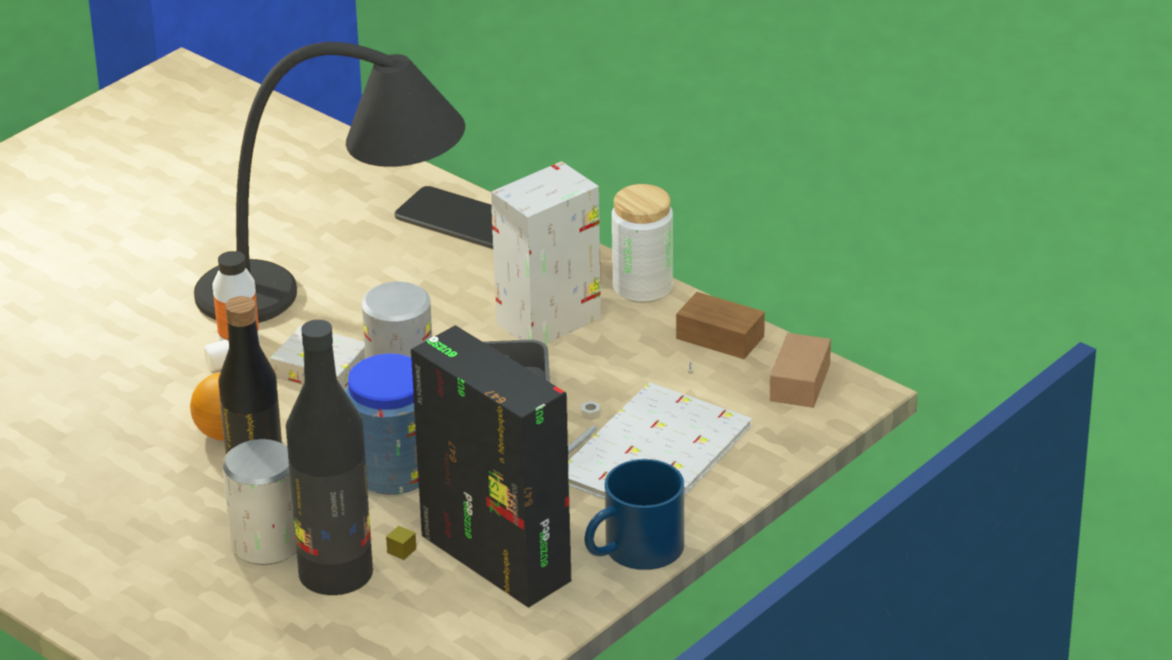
Let me check the distance from the nut at pixel (590, 410) to the jar at pixel (387, 421). A rough figure will do.
Answer:
0.3 m
Let me check the distance from the bottle at pixel (327, 475) to the box at pixel (547, 254). A rough figure will do.
Answer:
0.5 m
Let me check the distance from the spot at (938, 237) to the spot at (454, 230). A rough figure will do.
Answer:
1.6 m
Let me check the distance from the spot at (480, 176) to the spot at (1073, 46). A rough figure will do.
Answer:
1.1 m
Let me check the distance from the spot at (1129, 203) to the spot at (674, 469). A rough figure will do.
Answer:
2.2 m
The bottle at pixel (327, 475) is how far from the camera? A rough figure will do.
Answer:
3.2 m
